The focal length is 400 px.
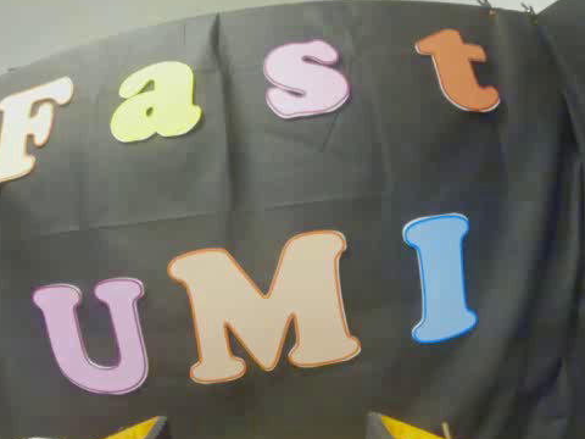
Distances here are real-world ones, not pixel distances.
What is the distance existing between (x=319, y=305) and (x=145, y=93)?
723mm

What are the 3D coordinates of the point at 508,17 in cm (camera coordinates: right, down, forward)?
(74.1, -79.9, 101.8)

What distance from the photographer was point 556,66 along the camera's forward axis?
38.01 inches

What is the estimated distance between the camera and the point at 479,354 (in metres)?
0.803

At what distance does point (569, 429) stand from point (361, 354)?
0.686m

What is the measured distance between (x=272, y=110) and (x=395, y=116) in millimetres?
302

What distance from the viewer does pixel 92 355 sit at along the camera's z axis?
0.742 meters

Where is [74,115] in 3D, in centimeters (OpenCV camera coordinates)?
(-56.0, -32.7, 88.5)

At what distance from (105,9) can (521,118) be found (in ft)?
4.765

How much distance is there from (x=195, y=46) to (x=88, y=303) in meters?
0.794

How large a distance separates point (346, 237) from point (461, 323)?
0.354 meters

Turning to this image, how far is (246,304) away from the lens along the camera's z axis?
2.629 ft

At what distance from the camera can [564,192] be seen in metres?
0.880

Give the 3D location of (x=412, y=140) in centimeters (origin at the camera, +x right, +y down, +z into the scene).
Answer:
(29.3, -22.1, 91.1)

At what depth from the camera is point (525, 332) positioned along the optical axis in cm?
81.5

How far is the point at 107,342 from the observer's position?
0.754 metres

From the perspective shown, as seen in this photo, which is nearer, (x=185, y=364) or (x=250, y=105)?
(x=185, y=364)

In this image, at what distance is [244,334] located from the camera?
788mm

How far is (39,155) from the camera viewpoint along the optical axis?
0.853 meters

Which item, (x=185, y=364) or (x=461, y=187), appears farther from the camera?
(x=461, y=187)
